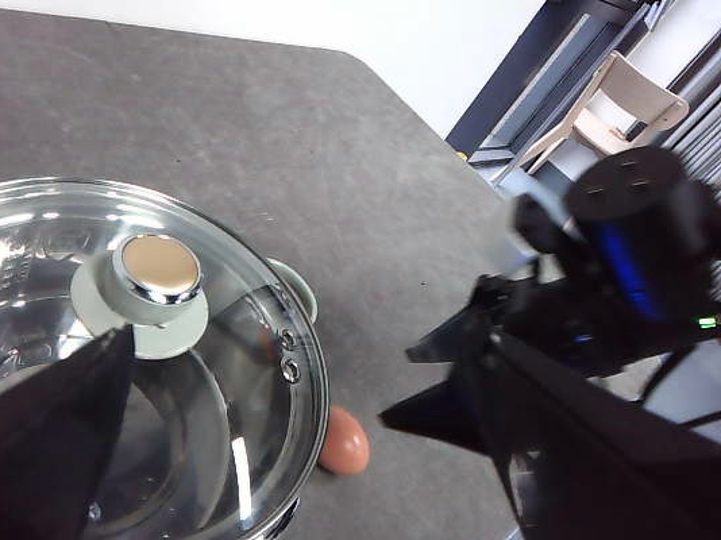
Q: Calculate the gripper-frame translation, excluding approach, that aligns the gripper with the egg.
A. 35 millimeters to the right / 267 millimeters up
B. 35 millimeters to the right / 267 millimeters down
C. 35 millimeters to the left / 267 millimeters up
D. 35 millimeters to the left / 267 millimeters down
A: B. 35 millimeters to the right / 267 millimeters down
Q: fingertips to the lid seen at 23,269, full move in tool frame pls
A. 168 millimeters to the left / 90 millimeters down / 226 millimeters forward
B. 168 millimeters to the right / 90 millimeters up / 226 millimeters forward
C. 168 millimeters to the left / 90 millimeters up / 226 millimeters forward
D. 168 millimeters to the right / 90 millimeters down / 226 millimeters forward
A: A. 168 millimeters to the left / 90 millimeters down / 226 millimeters forward
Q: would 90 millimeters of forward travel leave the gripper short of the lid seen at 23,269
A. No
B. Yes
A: B. Yes
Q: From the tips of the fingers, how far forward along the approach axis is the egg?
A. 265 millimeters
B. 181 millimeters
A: A. 265 millimeters
